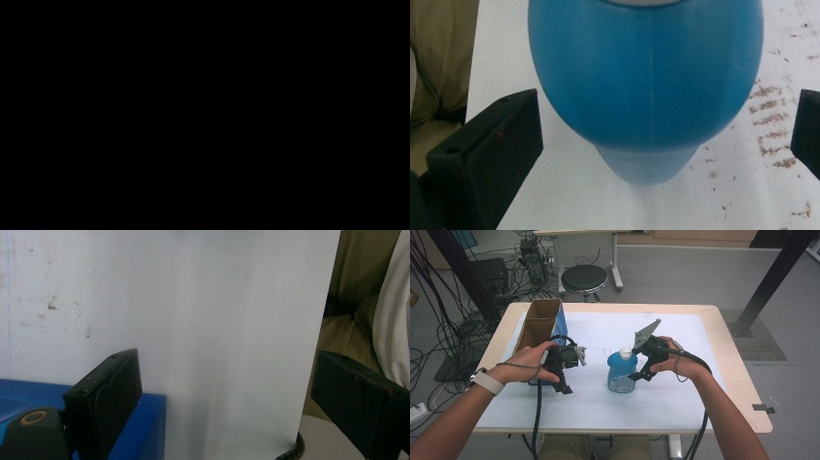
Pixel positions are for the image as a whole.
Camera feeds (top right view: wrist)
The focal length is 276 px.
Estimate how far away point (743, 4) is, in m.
0.050
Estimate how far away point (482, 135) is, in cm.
6.6
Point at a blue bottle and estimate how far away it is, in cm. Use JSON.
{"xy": [644, 71], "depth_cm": 4.7}
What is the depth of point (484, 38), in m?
0.243
